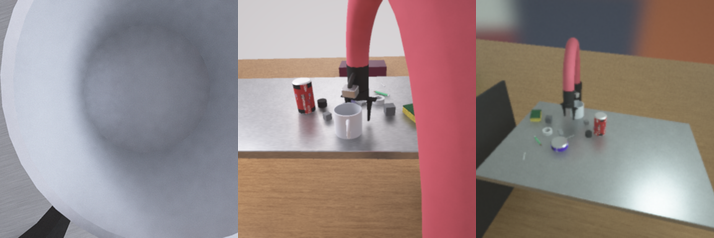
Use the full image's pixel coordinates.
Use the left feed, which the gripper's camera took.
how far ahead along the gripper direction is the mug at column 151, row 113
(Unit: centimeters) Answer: 0.5 cm
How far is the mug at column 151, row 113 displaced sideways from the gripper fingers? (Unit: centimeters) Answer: 1.6 cm to the right
